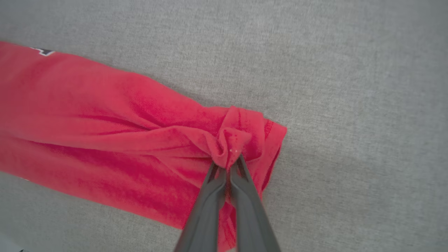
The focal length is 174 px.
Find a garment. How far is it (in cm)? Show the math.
Pixel: (104, 119)
Opposite edges: (106, 205), (146, 76)
Apparent span = sqrt((146 - 106)^2 + (205 - 76)^2) = 135 px
True span: about 10.9 cm
Depth = focal length * true span / apparent span = 174 * 10.9 / 135 = 14.0 cm
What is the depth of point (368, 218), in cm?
12.5
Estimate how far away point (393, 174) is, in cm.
12.7
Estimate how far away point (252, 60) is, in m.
0.147
